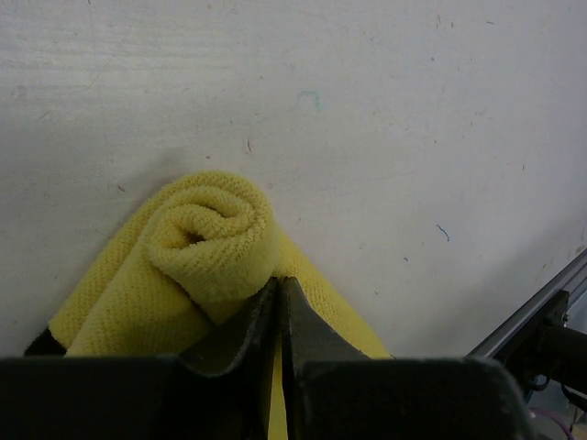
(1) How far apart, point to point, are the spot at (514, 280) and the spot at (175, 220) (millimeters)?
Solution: Approximately 369 mm.
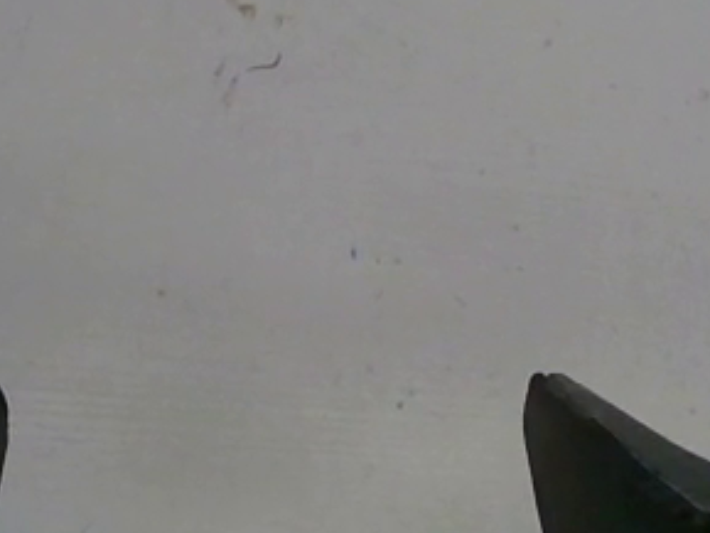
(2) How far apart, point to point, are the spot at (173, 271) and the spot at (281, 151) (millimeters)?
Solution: Approximately 68 mm.
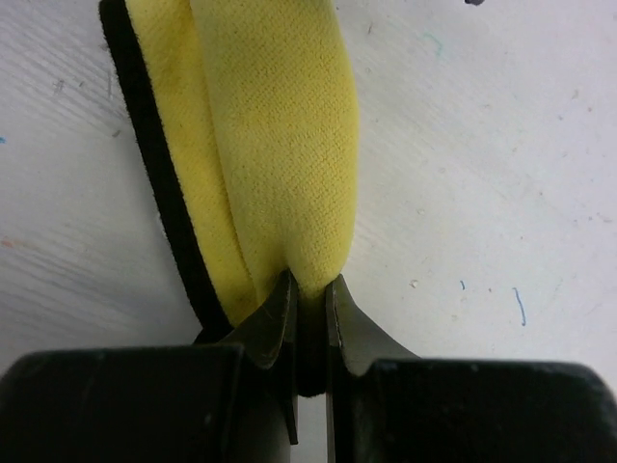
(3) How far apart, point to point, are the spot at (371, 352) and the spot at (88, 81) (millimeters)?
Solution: Approximately 138 mm.
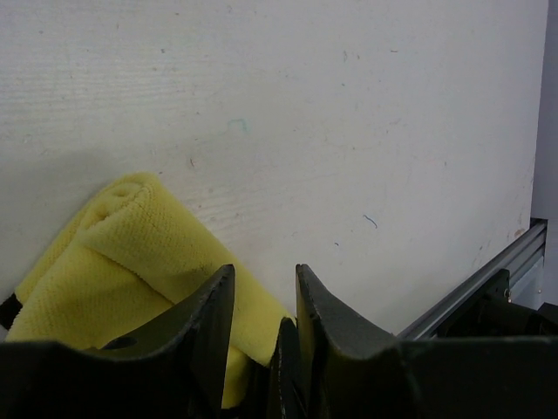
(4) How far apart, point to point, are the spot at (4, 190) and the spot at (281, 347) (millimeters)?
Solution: Approximately 157 mm.
